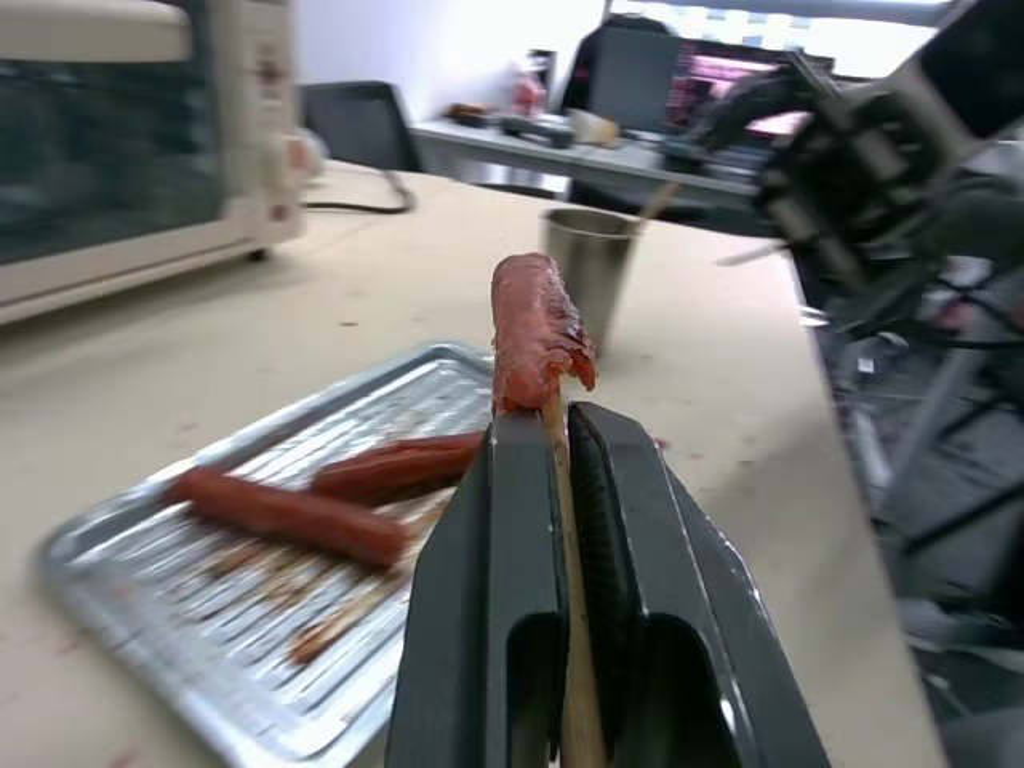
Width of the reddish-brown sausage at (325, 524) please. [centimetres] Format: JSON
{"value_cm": 1.7}
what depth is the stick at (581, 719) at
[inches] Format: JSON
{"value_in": 2.5}
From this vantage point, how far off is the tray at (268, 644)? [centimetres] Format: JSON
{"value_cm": 19.1}
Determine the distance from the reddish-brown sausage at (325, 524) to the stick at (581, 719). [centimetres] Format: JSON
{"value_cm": 18.1}
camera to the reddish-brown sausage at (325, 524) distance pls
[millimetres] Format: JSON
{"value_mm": 228}
